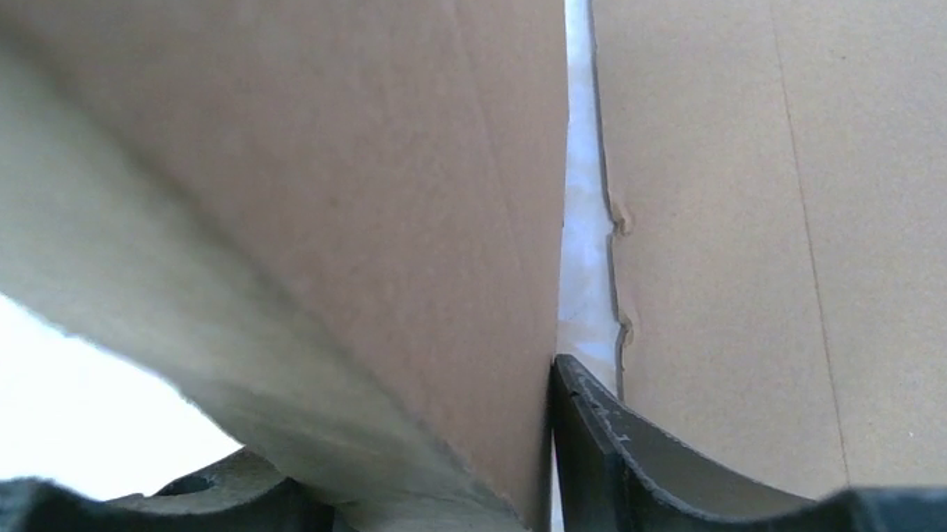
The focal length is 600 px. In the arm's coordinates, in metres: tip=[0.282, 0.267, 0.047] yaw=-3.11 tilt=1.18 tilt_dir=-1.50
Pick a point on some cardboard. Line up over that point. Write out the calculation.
Cardboard: pixel (840, 82)
Going straight down, the gripper lands at: (474, 364)
Gap right in the image: about 0.115 m
Gap up in the image: about 0.095 m
Image right, in the arm's axes = (cos(yaw), sin(yaw)) = (cos(-3.11), sin(-3.11)) = (-1.000, -0.032)
Image up, in the arm's axes = (-sin(yaw), cos(yaw)) = (0.032, -1.000)
Move = gap right * image right + gap up * image up = 0.115 * (-1.000, -0.032) + 0.095 * (0.032, -1.000) = (-0.112, -0.099) m
Goal = tip + move = (0.282, 0.267) + (-0.112, -0.099) = (0.170, 0.168) m
Length of the move = sqrt((-0.112)^2 + (-0.099)^2) = 0.149 m
Already lined up (within 0.02 m)? 0.149 >= 0.02, so no
